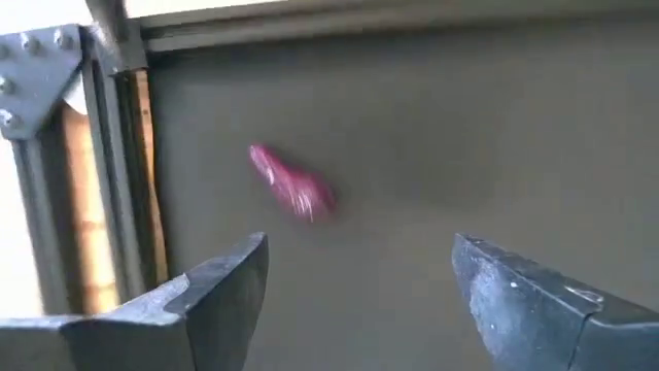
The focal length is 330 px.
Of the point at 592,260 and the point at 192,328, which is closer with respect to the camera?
the point at 192,328

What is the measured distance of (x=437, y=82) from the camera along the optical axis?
0.19 meters

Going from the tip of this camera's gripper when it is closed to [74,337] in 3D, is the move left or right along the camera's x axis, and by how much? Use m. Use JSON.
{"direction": "left", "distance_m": 0.039}

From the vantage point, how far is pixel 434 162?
19.5 centimetres

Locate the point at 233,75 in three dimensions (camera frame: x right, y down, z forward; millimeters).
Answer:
(-61, -70, 204)

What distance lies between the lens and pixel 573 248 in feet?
0.63

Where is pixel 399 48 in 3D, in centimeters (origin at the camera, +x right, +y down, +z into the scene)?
(3.8, -8.0, 19.0)

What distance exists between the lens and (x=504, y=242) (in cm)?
19.5

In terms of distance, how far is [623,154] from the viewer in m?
0.18

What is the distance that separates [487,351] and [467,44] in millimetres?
183

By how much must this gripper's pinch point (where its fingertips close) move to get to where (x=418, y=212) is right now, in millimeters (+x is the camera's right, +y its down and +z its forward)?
(42, -5, 90)

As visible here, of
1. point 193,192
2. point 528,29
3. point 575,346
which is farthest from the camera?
point 193,192

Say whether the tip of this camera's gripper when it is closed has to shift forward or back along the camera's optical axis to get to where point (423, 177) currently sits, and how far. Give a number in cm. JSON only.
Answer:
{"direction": "forward", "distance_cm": 8.7}

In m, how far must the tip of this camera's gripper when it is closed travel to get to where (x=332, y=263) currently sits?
0.10

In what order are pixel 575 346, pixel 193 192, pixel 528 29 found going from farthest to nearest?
pixel 193 192 → pixel 528 29 → pixel 575 346

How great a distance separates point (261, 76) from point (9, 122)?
0.15m

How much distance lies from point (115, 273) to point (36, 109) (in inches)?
4.33

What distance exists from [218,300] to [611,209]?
0.706 feet

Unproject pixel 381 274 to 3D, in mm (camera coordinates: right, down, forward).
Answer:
(31, 53, 207)

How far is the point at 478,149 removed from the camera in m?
0.19

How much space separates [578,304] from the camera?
0.06m

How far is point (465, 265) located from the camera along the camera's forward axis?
0.10 m

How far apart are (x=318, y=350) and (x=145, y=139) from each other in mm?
176

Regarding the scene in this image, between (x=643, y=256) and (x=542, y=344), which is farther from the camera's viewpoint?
(x=643, y=256)

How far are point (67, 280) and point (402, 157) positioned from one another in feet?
0.78

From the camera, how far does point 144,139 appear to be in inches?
8.27
